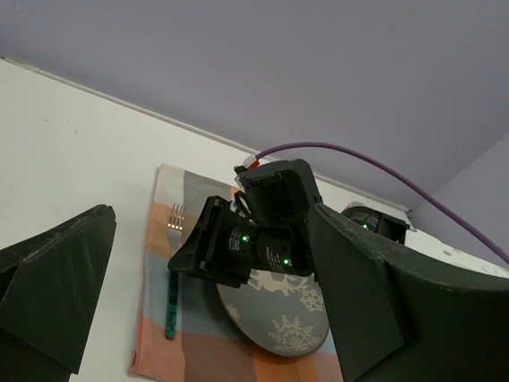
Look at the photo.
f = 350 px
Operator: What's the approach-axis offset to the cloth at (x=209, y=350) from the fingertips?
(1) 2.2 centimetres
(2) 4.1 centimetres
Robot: (1) 2.2 centimetres
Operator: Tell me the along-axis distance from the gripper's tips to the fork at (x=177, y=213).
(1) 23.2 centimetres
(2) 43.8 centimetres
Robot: (1) 23.2 centimetres
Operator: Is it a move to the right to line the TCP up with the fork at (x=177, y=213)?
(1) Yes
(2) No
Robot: (2) No
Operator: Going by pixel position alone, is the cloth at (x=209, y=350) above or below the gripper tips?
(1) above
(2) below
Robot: (2) below
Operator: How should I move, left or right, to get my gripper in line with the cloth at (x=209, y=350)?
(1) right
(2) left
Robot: (2) left
